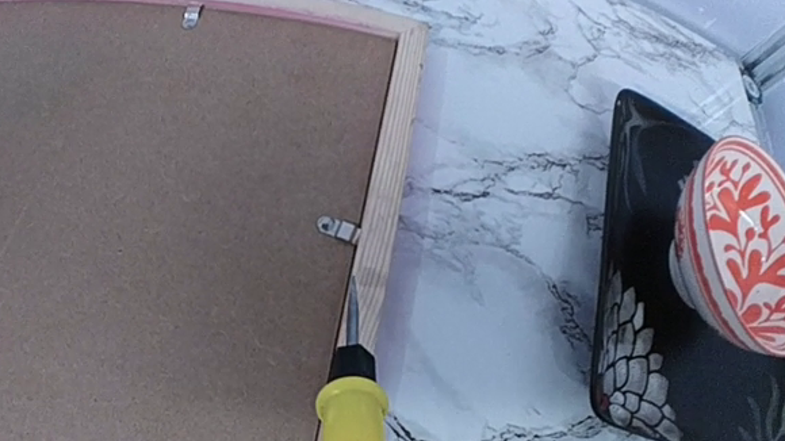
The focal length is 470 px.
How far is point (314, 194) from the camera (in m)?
0.205
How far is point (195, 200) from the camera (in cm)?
19.8
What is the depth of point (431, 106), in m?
0.234
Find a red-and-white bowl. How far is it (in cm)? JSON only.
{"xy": [730, 254], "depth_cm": 15.7}
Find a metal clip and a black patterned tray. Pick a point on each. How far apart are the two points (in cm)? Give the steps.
Metal clip: pixel (341, 230), depth ~ 20.1 cm
Black patterned tray: pixel (670, 380), depth ~ 20.2 cm
Gap across the image ~ 18.9 cm
Depth gap = 20.2 - 20.1 = 0.1 cm
Straight-line distance = sqrt(gap across the image**2 + depth gap**2) = sqrt(18.9**2 + 0.1**2) = 18.9 cm
